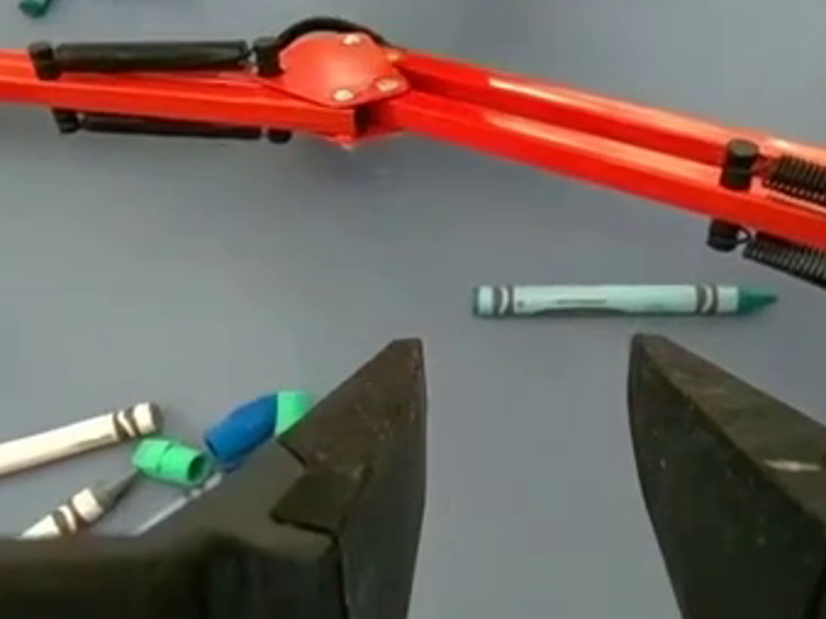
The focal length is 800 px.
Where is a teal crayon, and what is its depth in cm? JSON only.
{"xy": [620, 303], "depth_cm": 23.8}
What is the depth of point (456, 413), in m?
0.229
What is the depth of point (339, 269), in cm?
25.6
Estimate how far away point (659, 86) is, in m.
0.287
